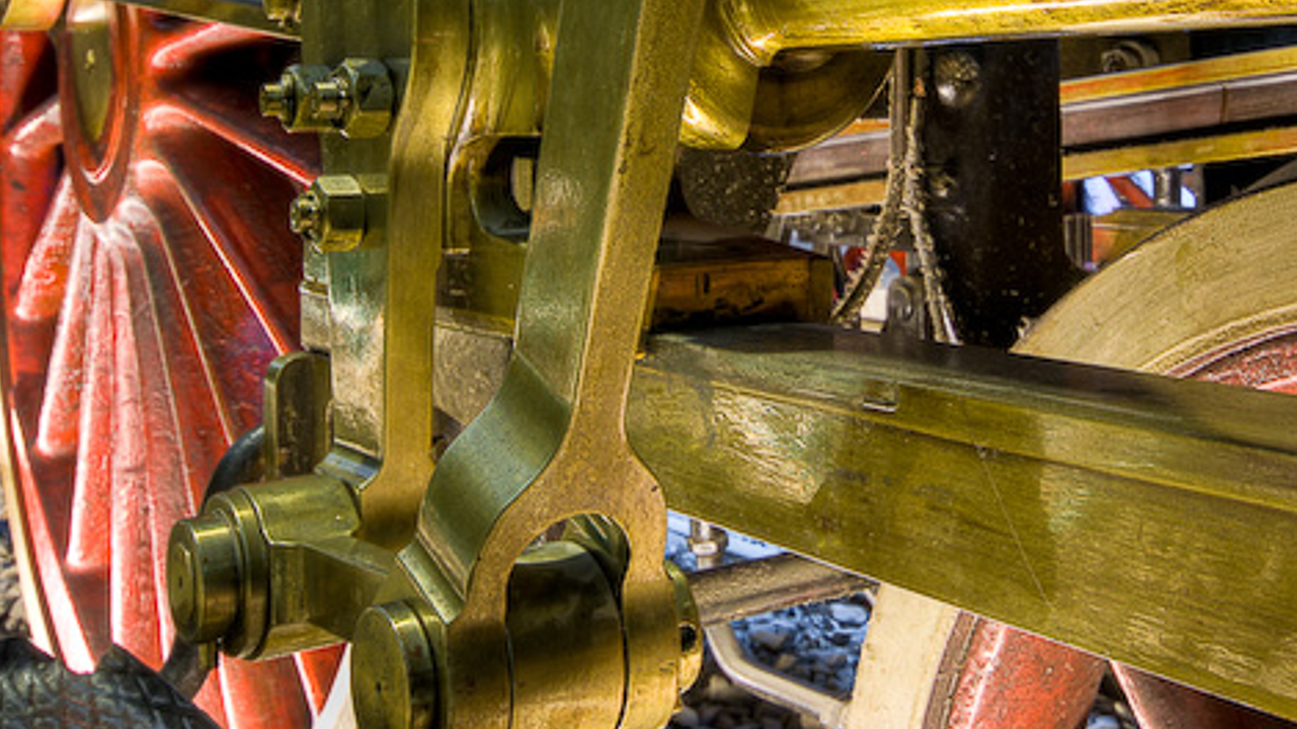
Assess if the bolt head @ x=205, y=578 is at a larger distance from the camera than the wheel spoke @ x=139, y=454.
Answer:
No
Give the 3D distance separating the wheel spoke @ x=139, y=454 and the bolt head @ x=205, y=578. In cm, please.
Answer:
That's roughly 161.2 centimeters.
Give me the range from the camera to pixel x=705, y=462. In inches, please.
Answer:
That's 52.4 inches.
